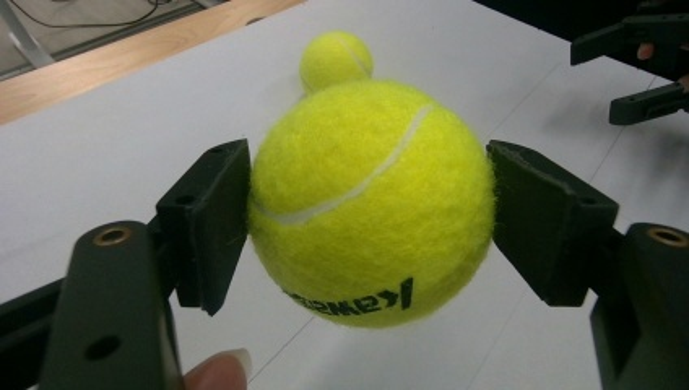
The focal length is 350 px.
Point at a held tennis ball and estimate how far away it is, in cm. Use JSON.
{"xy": [369, 202], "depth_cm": 8.1}
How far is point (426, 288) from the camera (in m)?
0.09
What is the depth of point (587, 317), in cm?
23.0
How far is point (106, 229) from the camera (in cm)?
7.5
